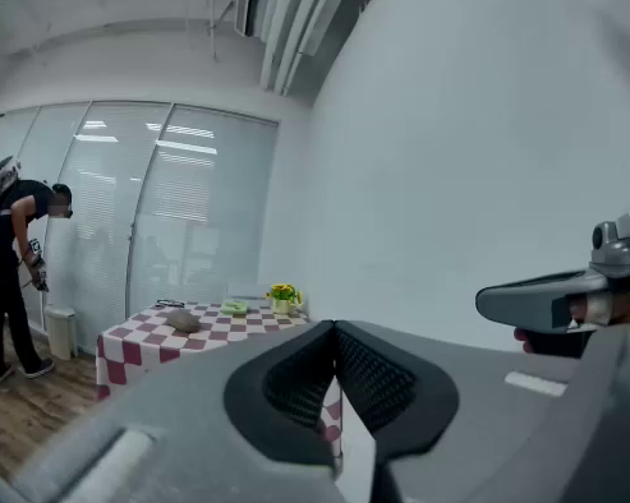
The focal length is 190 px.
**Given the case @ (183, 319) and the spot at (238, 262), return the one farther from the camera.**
spot at (238, 262)

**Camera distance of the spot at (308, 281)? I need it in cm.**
112.1

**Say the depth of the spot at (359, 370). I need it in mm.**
85

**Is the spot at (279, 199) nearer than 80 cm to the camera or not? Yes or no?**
no

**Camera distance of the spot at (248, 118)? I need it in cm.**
154.0

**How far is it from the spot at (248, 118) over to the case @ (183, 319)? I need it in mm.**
1767

